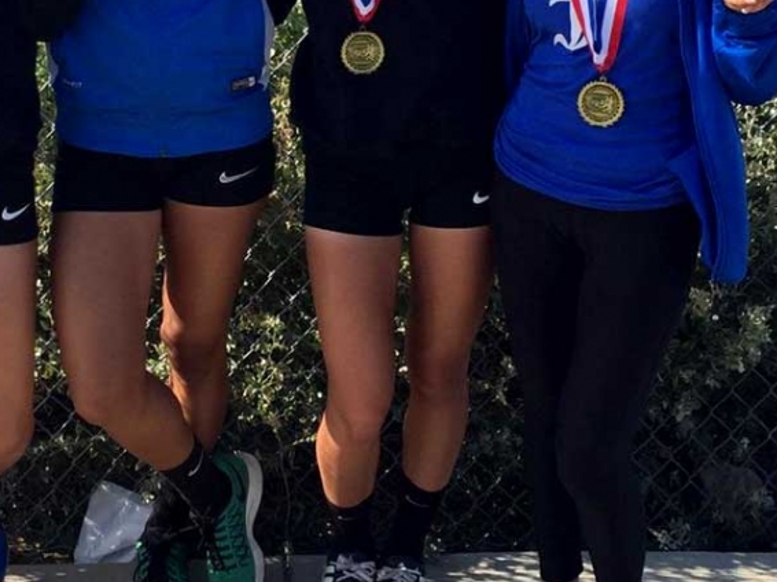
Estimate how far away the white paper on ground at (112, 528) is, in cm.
350.2
